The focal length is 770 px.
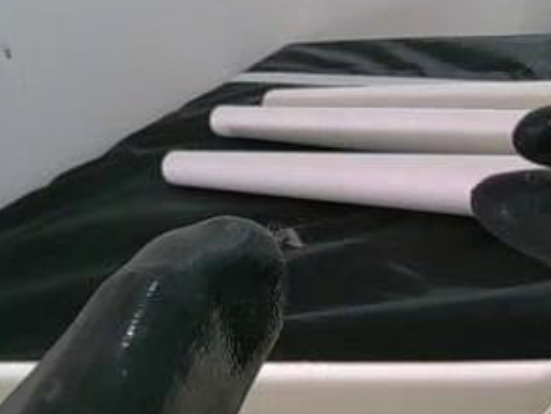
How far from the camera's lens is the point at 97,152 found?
0.735 m

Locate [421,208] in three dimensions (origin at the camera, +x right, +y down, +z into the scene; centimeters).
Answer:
(9.4, 0.1, 48.7)

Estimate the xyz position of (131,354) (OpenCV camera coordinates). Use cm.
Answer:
(-1.2, 1.3, 7.0)

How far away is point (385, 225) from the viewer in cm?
49.4

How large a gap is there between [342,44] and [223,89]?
0.134m

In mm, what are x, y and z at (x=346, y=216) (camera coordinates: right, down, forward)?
(49, 6, 523)

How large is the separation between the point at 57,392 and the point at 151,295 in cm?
1.4

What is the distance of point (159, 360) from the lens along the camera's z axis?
0.233 ft

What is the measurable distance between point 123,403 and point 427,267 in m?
0.384

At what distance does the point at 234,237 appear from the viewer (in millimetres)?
96

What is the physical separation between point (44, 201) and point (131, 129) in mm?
130

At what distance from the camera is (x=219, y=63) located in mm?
830

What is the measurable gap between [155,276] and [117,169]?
63.6cm

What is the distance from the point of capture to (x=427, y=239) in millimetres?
461

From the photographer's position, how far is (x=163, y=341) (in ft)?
0.238

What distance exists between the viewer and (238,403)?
0.087 m

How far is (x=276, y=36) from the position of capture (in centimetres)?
85.3
